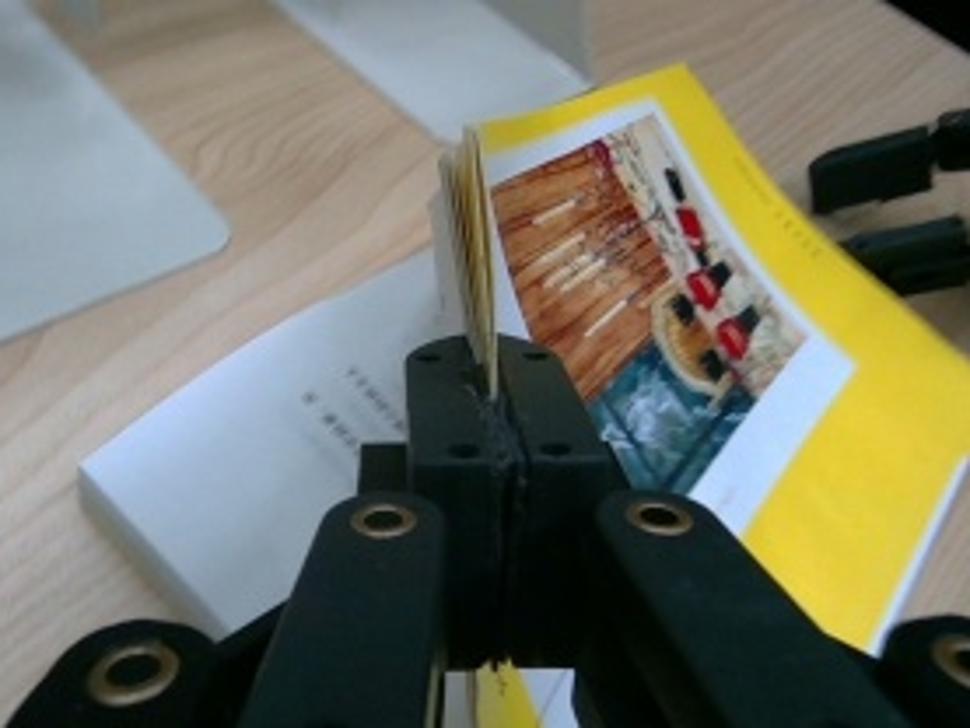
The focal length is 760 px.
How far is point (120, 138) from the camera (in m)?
0.22
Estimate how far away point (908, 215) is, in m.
0.31
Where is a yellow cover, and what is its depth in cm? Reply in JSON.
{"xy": [859, 404], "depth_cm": 21.5}
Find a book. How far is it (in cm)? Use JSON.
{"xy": [786, 404], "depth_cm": 20.5}
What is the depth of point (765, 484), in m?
0.19
